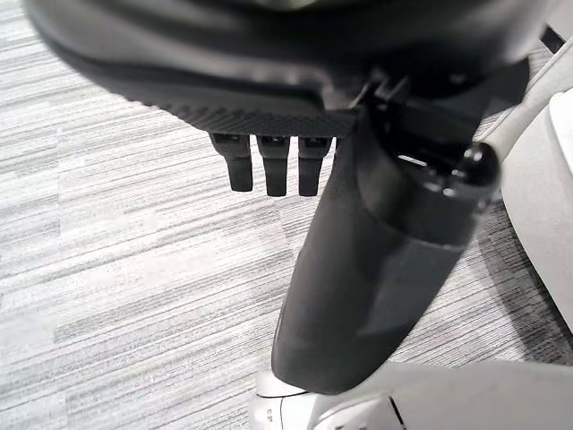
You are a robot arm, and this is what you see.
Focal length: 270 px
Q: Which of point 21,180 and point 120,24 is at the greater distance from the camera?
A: Point 21,180.
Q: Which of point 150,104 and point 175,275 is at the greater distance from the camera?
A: Point 175,275.
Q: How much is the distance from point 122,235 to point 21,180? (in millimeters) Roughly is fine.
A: 321 mm.
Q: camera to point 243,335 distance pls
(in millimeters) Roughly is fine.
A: 532 mm.
